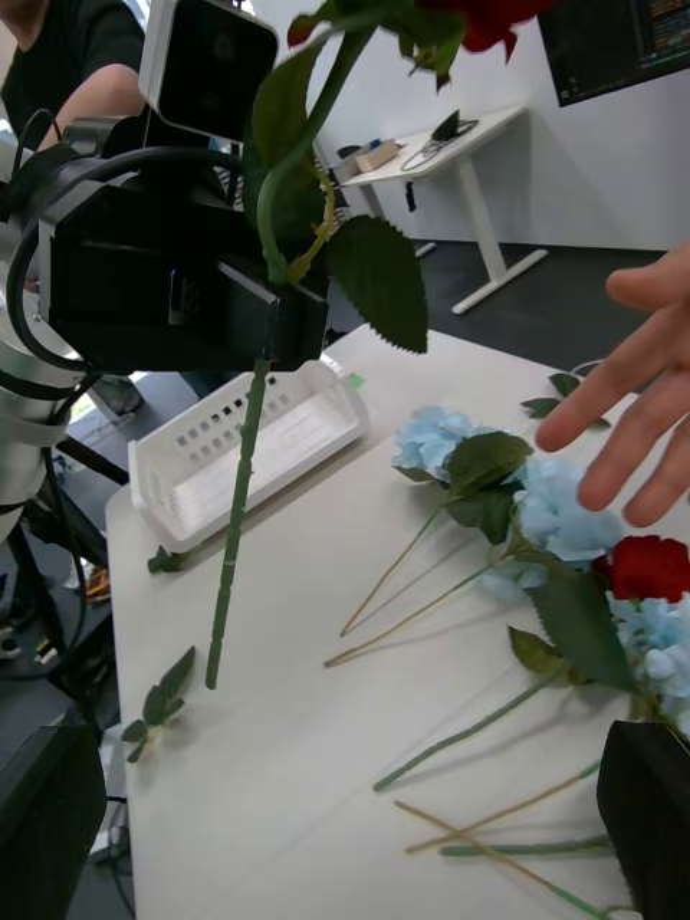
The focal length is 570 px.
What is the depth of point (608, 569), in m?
0.451
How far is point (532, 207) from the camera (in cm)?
271.0
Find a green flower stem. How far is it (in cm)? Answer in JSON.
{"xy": [535, 687], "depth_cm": 46.1}
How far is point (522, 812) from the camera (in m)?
0.400
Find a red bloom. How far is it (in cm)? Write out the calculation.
Location: (636, 567)
Edges: (641, 536), (641, 600)
Size in pixels = 600 - 536 = 64 px
Actual size ≈ 5.1 cm
Depth = focal length * actual size / size in pixels = 570 * 5.1 / 64 = 45.4 cm
